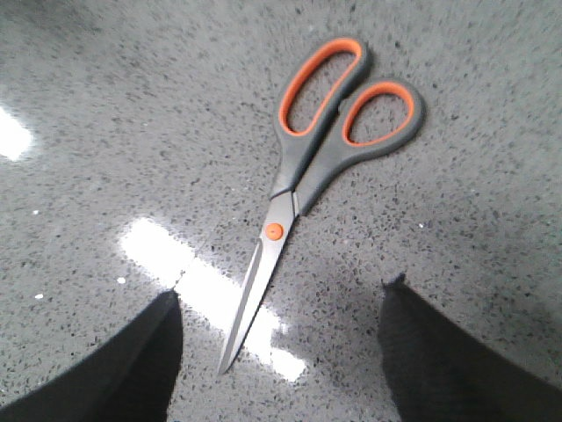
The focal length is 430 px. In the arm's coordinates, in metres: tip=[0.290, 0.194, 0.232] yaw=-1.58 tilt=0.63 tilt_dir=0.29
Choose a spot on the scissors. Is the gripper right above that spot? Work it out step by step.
Scissors: at (317, 153)
Going straight down, the gripper lands at: (331, 312)
Offset right in the picture ≈ -0.002 m
Offset up in the picture ≈ 0.086 m
Picture right, in the arm's axes = (cos(yaw), sin(yaw)) = (cos(-1.58), sin(-1.58)) = (-0.009, -1.000)
Picture up, in the arm's axes = (-sin(yaw), cos(yaw)) = (1.000, -0.009)
Move = offset right × picture right + offset up × picture up = -0.002 × (-0.009, -1.000) + 0.086 × (1.000, -0.009) = (0.086, 0.001) m
Target = tip + move = (0.290, 0.194) + (0.086, 0.001) = (0.376, 0.195) m
Length of the move = √(0.086² + 0.001²) = 0.086 m
Lined up (within 0.02 m)? 0.086 ≥ 0.02, so no
